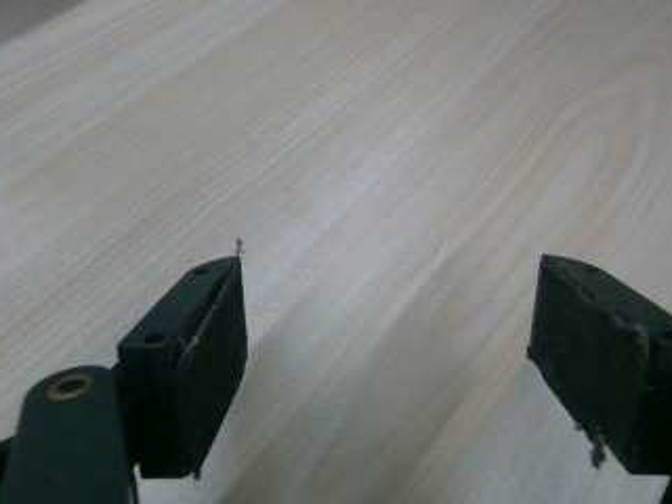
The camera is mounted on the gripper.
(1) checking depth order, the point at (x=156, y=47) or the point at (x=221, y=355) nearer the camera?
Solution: The point at (x=221, y=355)
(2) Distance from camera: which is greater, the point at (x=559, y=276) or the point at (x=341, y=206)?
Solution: The point at (x=341, y=206)
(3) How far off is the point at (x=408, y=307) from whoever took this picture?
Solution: 12.8 centimetres
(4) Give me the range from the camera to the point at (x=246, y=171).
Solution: 14.5 centimetres
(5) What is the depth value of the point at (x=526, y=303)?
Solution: 13.0 centimetres
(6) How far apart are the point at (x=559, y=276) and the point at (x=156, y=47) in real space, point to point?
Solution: 15.6 centimetres
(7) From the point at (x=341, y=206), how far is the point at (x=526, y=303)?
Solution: 6.2 centimetres
